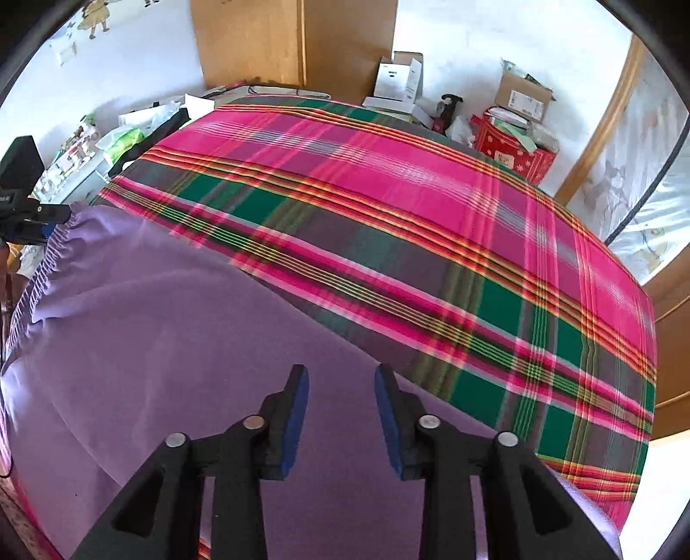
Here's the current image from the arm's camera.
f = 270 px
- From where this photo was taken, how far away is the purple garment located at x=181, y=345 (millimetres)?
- 139 millimetres
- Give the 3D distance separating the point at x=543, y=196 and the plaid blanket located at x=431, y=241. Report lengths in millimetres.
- 199 millimetres
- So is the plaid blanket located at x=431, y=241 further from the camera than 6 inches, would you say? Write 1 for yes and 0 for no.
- 1
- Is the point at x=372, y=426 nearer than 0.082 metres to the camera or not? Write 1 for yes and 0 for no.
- 0
